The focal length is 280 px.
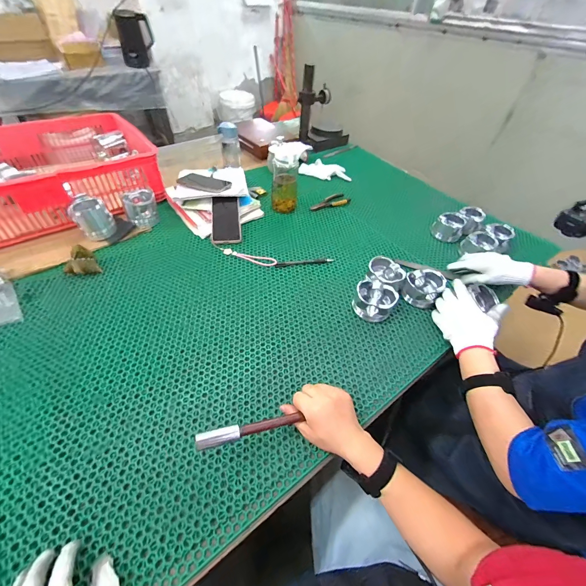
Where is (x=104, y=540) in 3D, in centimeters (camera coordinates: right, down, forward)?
(-23.9, 31.3, 35.3)

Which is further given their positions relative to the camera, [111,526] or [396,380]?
[396,380]

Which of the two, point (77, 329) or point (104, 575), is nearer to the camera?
point (104, 575)

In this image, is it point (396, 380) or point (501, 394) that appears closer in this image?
point (501, 394)

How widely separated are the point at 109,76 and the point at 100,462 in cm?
224.0

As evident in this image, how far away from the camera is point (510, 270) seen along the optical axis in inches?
24.95

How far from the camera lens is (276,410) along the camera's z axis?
0.473 metres

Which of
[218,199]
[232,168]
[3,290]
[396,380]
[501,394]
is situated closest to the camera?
[501,394]

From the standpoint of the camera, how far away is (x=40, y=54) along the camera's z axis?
1.628 meters

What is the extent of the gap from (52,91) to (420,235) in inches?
86.73

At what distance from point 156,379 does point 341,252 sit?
52.9 centimetres

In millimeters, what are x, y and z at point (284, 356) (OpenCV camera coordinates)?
(-16, 123, 539)

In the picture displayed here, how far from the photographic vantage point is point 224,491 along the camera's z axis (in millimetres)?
395

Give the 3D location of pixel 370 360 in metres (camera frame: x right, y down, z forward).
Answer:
(0.151, 0.133, 0.545)

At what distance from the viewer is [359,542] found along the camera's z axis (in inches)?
18.40

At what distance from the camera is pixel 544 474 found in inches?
14.18

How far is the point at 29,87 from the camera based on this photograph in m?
1.563

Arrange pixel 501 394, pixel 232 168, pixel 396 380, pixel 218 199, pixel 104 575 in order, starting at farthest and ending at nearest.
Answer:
pixel 232 168 → pixel 218 199 → pixel 396 380 → pixel 501 394 → pixel 104 575

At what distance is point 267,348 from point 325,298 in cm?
18.5

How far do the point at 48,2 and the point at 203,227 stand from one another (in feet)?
6.403

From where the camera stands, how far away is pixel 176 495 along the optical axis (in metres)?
0.388

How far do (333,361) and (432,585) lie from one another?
1.027 feet

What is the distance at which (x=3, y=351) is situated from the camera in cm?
51.3
